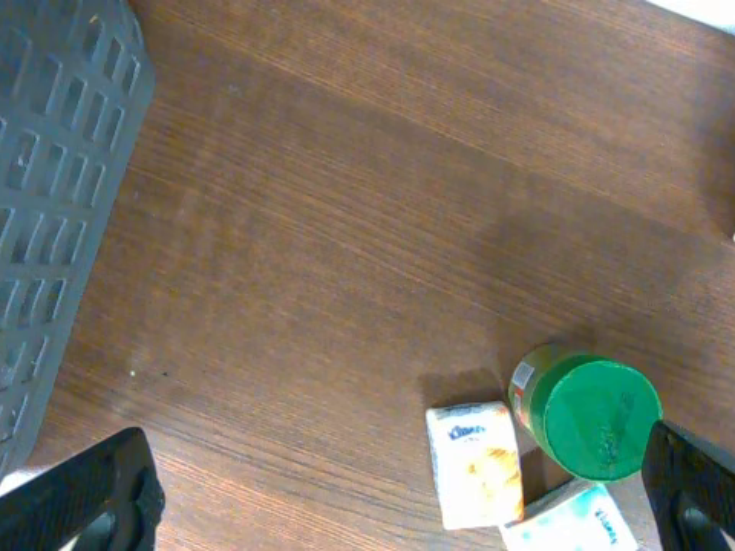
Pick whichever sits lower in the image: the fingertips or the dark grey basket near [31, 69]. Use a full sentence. In the image, the fingertips appear lower than the dark grey basket near [31, 69].
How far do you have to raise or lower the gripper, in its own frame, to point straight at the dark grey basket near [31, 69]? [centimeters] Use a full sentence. The up/down move of the end effector in its own frame that lines it up with the dark grey basket near [31, 69] is 5.9 cm up.
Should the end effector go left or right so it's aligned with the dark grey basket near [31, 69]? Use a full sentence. Relative to my fingers, the dark grey basket near [31, 69] is on my left.
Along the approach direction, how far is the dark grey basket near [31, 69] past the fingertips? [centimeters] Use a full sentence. The axial distance from the jaws to the dark grey basket near [31, 69] is 16.4 cm.
